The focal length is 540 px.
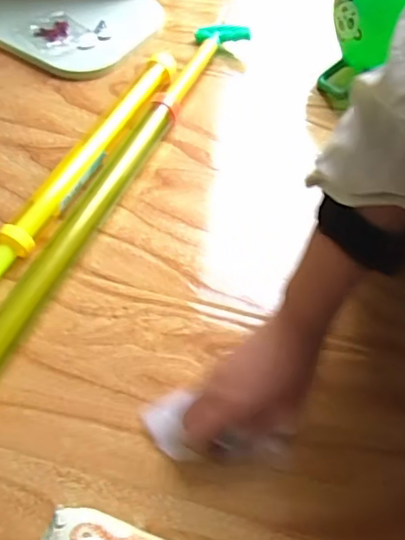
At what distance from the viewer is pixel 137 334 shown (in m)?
0.438

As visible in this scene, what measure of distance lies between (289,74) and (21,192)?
0.508 meters

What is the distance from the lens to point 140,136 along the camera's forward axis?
52.3 cm

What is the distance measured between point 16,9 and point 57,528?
575mm

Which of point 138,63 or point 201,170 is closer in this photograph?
point 201,170

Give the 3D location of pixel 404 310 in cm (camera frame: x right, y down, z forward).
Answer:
(17.3, 3.4, 45.6)

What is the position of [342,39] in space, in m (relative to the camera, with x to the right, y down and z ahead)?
(0.153, -0.252, 0.574)

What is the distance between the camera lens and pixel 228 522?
1.210 feet

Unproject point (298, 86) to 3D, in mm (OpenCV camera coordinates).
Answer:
(155, -297, 848)

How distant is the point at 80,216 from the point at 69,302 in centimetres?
8.3

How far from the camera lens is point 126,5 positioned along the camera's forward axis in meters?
0.664

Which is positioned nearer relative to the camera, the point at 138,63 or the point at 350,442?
the point at 350,442

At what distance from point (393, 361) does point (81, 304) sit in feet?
0.850

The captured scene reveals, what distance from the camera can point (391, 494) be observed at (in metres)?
0.381

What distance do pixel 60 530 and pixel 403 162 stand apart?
0.932ft

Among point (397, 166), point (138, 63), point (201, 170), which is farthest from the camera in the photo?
point (138, 63)

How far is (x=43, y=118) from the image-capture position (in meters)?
0.559

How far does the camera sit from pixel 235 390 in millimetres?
353

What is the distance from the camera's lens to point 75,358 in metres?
0.424

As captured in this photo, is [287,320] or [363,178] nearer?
[363,178]

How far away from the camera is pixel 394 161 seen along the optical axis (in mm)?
273

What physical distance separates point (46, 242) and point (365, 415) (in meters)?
0.301

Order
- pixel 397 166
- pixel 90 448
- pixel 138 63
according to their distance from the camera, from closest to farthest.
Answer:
pixel 397 166, pixel 90 448, pixel 138 63
